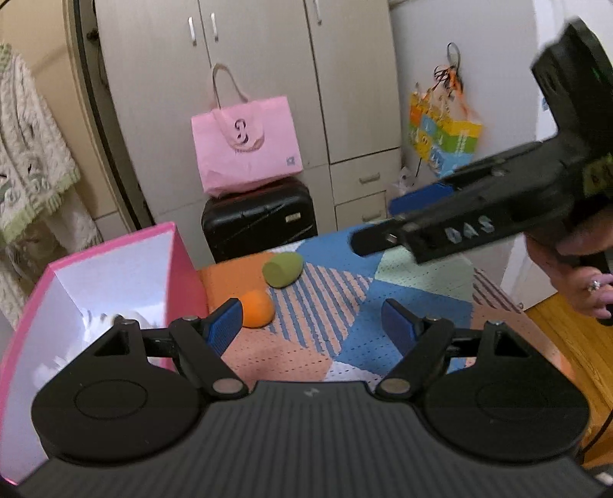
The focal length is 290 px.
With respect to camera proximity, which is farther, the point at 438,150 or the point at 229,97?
the point at 229,97

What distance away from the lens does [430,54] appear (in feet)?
2.508

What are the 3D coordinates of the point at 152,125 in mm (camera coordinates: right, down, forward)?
(-511, -361, 780)

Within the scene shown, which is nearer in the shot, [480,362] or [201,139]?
[480,362]

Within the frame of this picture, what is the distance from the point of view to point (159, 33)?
0.634 meters

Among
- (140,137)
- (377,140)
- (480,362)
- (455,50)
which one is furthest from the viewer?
(377,140)

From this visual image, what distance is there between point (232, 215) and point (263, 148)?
220 millimetres

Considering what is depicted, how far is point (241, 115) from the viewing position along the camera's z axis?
0.804 meters

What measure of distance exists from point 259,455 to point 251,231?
0.819 metres

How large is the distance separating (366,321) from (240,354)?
0.133 metres

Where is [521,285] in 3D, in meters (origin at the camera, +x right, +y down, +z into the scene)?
(0.747, 0.176, 0.796)

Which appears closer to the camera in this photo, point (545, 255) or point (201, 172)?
point (545, 255)

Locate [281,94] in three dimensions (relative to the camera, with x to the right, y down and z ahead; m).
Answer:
(-0.097, -0.477, 0.882)

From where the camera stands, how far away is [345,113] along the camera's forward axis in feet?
3.256

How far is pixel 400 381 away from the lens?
6.0cm

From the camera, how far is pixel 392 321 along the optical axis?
0.405 feet

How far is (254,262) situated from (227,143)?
1.794 ft

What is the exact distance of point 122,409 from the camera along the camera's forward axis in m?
0.044

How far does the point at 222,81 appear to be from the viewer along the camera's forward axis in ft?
2.602

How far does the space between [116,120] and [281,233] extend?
87.3 cm

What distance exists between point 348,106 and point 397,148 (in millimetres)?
302

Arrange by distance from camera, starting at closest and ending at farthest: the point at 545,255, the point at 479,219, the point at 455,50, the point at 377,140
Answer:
the point at 479,219, the point at 545,255, the point at 455,50, the point at 377,140

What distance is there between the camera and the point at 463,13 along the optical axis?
1.771ft
